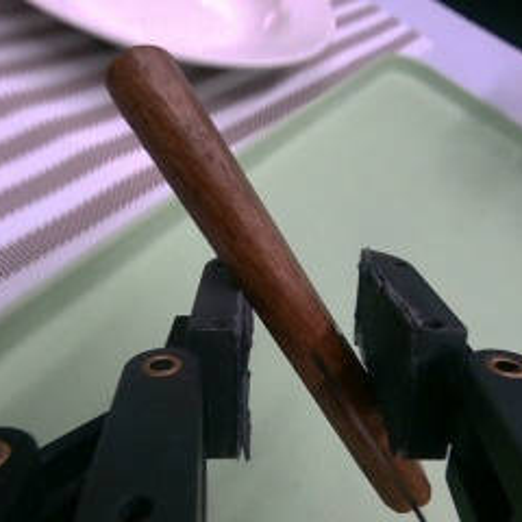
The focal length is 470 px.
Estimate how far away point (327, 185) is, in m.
0.24
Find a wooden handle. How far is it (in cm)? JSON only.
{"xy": [159, 105], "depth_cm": 7.9}
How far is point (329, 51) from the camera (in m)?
0.35
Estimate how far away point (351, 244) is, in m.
0.22
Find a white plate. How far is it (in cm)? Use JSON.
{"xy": [220, 33], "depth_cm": 29.8}
